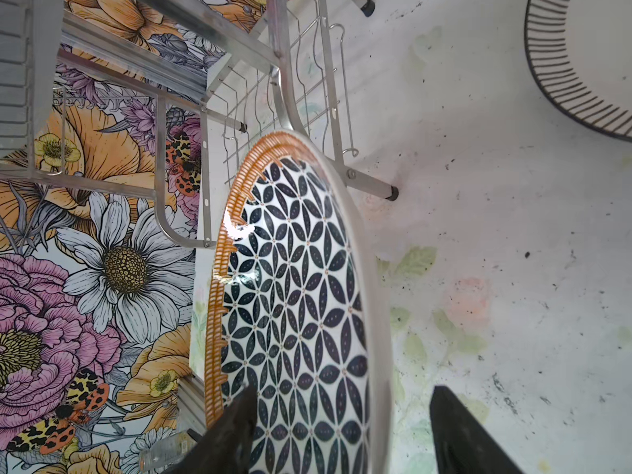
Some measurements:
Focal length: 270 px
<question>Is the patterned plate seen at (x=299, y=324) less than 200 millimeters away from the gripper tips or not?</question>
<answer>yes</answer>
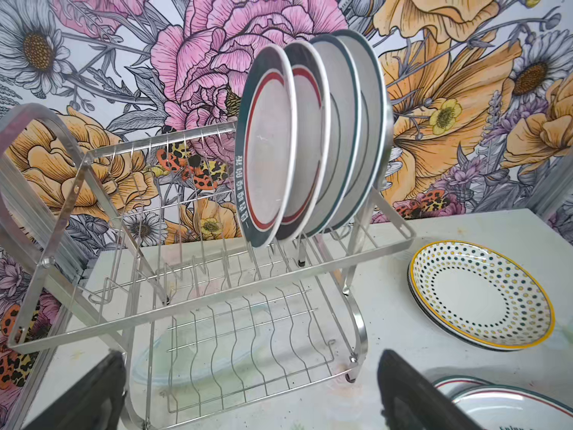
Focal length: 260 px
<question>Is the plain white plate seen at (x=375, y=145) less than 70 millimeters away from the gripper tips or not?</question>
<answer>no</answer>
